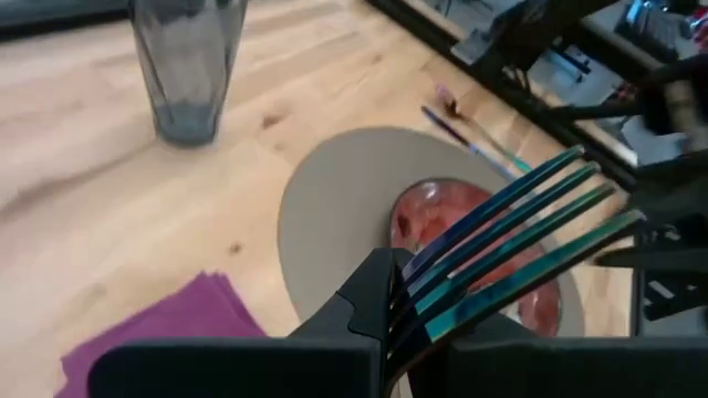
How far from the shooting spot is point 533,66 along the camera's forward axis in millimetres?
706

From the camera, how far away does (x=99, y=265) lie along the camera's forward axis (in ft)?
0.899

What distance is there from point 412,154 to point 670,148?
29.3 centimetres

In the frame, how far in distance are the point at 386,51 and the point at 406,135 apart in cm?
21.3

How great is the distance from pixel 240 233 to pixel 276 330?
9.5 centimetres

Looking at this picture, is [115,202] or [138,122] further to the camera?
[138,122]

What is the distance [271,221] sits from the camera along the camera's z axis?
352 mm

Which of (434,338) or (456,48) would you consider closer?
(434,338)

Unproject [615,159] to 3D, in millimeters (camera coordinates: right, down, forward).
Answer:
(499, -82, 684)

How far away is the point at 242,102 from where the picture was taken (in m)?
0.434

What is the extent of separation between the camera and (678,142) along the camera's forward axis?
0.221 metres

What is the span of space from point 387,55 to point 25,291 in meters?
0.572

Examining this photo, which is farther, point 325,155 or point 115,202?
point 325,155

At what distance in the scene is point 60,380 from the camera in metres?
0.227

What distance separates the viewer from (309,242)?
0.353m

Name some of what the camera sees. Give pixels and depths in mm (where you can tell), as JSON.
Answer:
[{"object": "blue fork", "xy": [520, 221]}, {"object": "tines", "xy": [426, 290], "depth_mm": 76}]

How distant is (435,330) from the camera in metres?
0.065

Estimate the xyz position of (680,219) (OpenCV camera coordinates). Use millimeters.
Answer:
(192, 10, 209)
